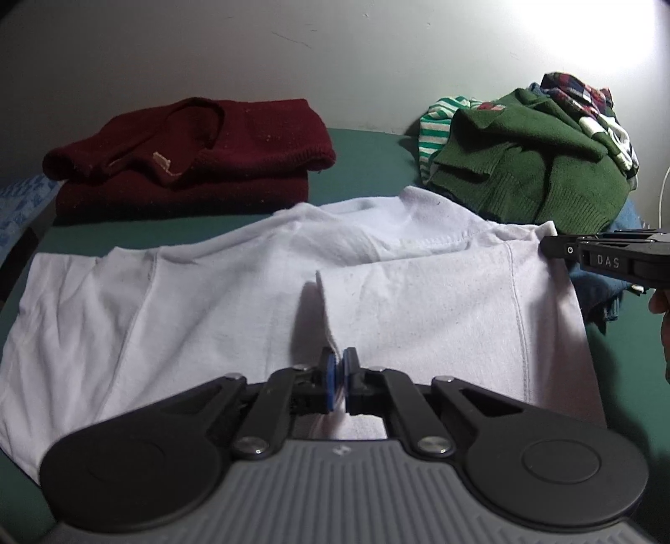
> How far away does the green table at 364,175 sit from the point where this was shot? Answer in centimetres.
About 33.4cm.
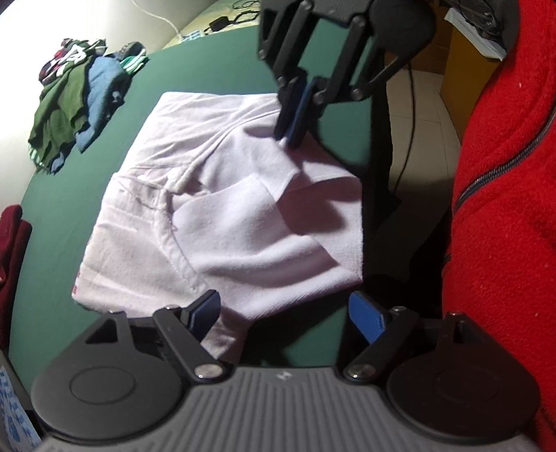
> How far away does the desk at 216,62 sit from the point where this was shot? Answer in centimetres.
About 36.8cm.
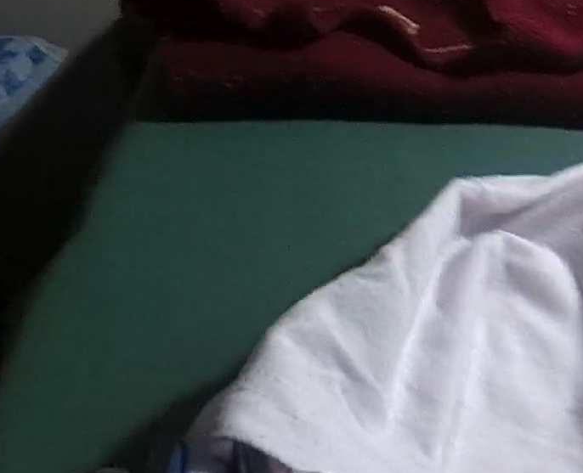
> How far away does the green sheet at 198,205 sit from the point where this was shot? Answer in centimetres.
About 29.6cm.
